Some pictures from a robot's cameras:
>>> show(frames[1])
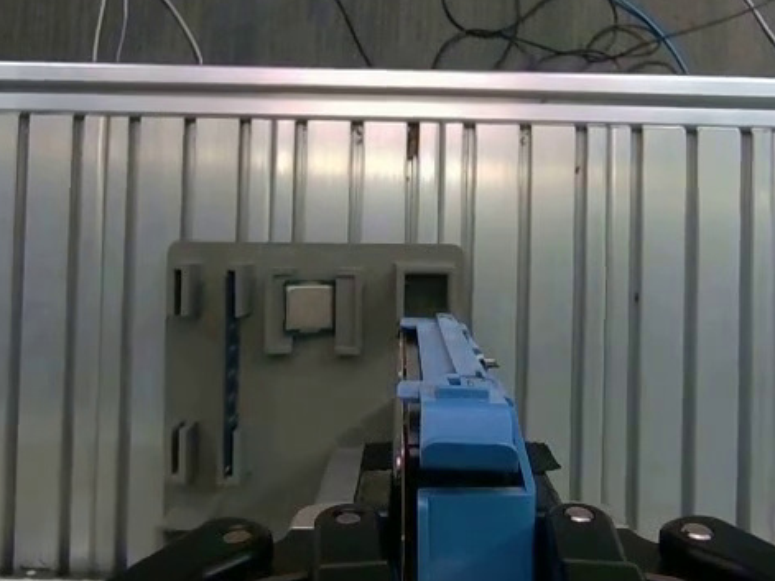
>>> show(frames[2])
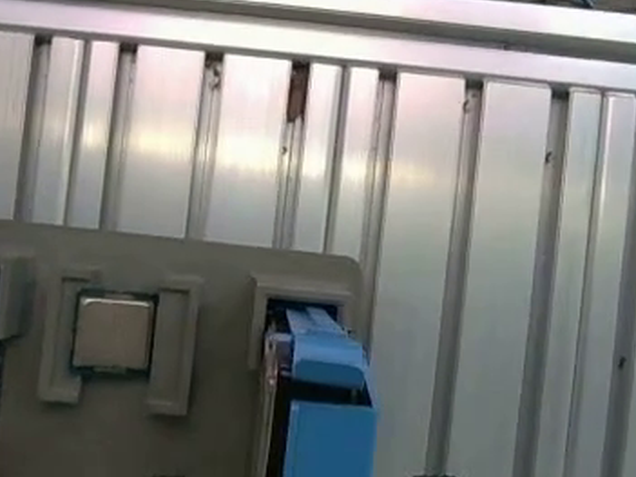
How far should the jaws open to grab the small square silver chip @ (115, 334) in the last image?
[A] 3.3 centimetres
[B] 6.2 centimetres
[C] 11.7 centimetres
A
